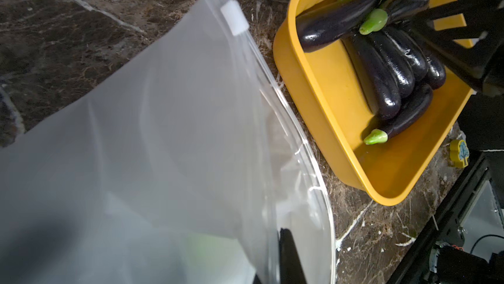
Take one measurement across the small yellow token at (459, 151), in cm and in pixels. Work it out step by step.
True size ≈ 5.9 cm
Edges: (459, 139), (459, 168)
Size in pixels = 168 - 139 = 29 px
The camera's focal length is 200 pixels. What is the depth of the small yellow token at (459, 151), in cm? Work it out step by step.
Distance = focal length · true size / size in pixels = 200 · 5.9 / 29 = 40.7 cm
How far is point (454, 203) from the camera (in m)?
0.411
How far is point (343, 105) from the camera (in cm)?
29.4
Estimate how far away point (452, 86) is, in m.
0.354
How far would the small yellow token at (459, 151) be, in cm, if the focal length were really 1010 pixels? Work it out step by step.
Distance = focal length · true size / size in pixels = 1010 · 5.9 / 29 = 205.5 cm
